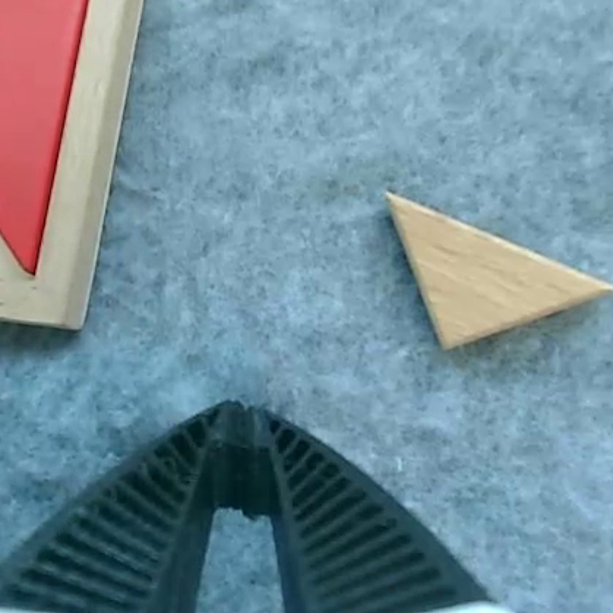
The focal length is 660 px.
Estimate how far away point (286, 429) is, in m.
0.116
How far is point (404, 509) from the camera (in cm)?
9.6
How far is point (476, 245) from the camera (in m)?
0.129
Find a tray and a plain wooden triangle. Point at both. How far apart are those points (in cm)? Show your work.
Tray: at (108, 133), depth ≈ 15.3 cm
Plain wooden triangle: at (487, 275), depth ≈ 12.7 cm
Offset in the image plane ≈ 8.7 cm
Depth offset = 15.3 - 12.7 = 2.6 cm
Straight-line distance = sqrt(offset in the image plane^2 + depth offset^2) = sqrt(8.7^2 + 2.6^2) = 9.1 cm
